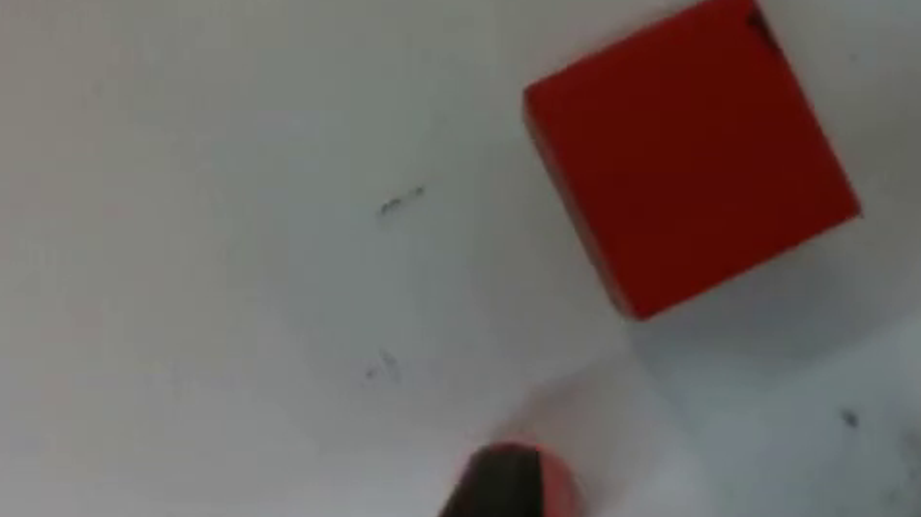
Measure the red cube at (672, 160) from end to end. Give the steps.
Physical span ~ 5.0 cm
Endpoints: (570, 212), (803, 95)
Span in the image = sqrt((803 - 570)**2 + (212 - 95)**2) = 261 px
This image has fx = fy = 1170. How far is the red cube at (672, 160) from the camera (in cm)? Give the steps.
Distance = focal length * physical span / span in the image = 1170 * 5.0 / 261 = 22.4 cm
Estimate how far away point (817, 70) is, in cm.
27.5
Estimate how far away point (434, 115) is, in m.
0.268
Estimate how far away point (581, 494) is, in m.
0.265
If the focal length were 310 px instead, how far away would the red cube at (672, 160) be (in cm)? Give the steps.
Distance = focal length * physical span / span in the image = 310 * 5.0 / 261 = 5.9 cm
